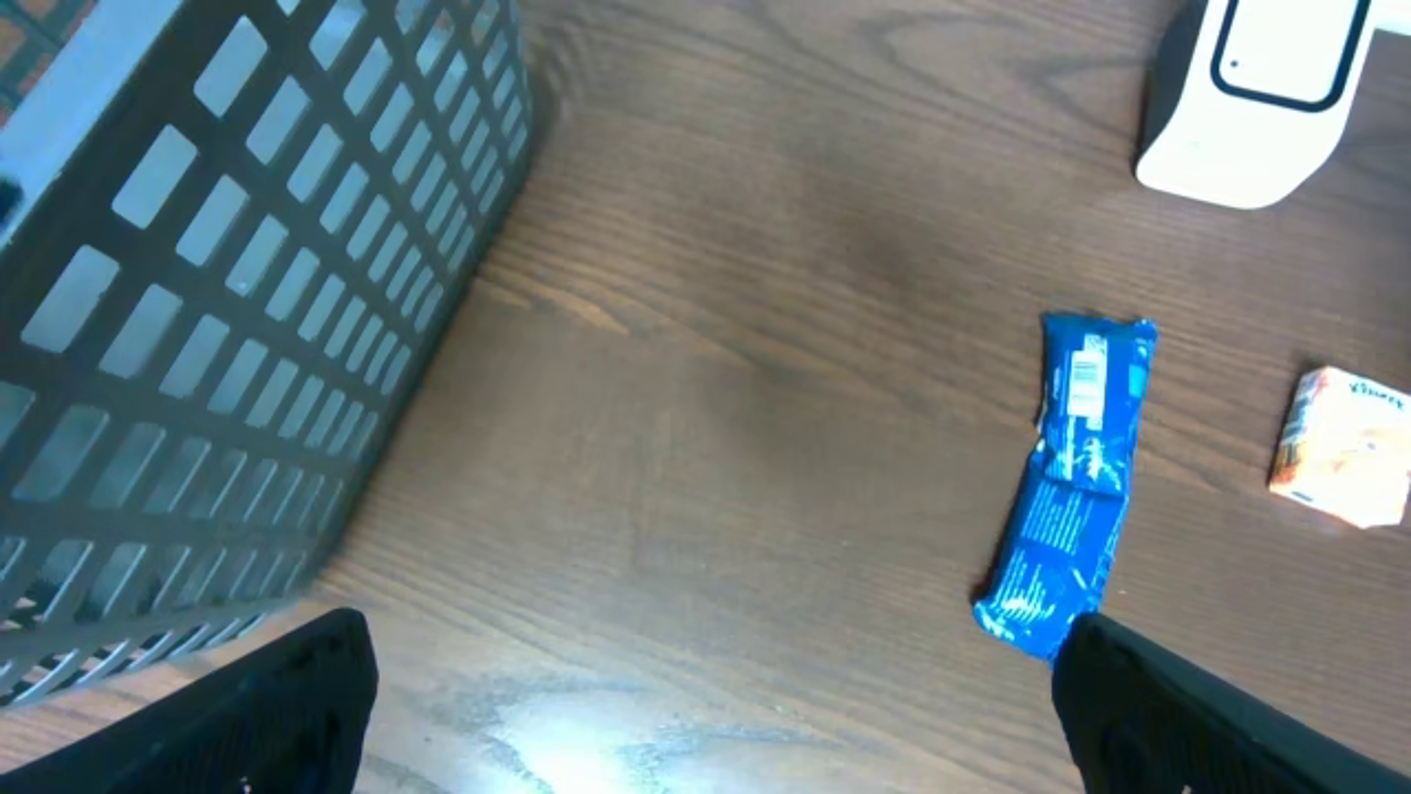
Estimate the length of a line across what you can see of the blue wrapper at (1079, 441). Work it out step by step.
True size ≈ 19.0 cm
Endpoints: (1028, 652), (1109, 320)
Size in the image = √((1109 − 1028)² + (652 − 320)²) = 342 px
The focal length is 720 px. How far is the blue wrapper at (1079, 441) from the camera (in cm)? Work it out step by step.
Distance = focal length × true size / size in the image = 720 × 19.0 / 342 = 40.0 cm
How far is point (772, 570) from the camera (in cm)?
38.7
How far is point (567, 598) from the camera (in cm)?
38.3
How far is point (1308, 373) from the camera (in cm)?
41.7
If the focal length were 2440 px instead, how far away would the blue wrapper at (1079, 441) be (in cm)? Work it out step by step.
Distance = focal length × true size / size in the image = 2440 × 19.0 / 342 = 135.6 cm
